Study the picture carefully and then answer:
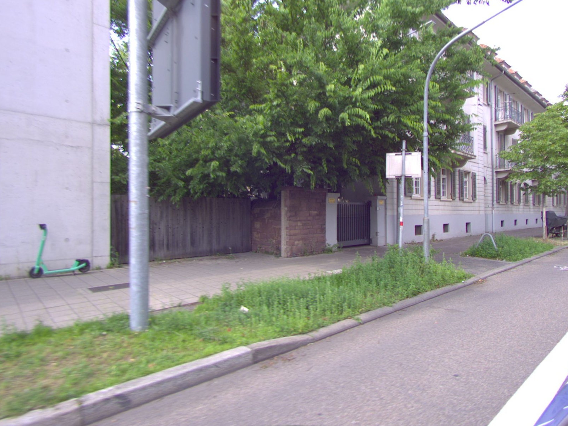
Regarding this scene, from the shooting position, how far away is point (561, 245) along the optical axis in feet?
51.2

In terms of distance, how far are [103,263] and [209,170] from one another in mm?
3572

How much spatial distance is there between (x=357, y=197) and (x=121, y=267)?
10261mm

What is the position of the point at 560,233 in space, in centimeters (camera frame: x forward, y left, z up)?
(1984, -1591, -114)

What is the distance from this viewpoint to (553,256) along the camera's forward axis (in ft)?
40.1

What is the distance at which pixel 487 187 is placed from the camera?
23.6m

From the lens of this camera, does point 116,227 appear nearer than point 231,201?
Yes

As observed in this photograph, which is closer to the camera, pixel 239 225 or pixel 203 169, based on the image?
pixel 203 169

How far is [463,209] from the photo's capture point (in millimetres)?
19940

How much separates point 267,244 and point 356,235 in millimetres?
5340

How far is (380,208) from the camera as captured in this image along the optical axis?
14.5 m

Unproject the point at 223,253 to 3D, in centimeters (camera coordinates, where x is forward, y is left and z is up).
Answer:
(1212, 206, -132)

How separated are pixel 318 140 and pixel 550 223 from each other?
17777 mm

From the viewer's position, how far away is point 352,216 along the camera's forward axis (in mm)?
16163

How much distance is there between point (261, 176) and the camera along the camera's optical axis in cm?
1237

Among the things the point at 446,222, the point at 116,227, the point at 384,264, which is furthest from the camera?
the point at 446,222

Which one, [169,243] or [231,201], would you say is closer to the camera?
[169,243]

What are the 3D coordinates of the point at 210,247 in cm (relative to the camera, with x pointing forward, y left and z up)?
(1186, 244, -111)

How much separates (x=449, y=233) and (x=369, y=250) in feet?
25.7

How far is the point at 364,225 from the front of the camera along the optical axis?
15.2 metres

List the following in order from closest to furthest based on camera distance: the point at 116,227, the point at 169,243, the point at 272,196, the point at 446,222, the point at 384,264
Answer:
the point at 384,264 → the point at 116,227 → the point at 169,243 → the point at 272,196 → the point at 446,222

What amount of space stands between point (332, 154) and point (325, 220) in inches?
116

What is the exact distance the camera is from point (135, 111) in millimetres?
4461
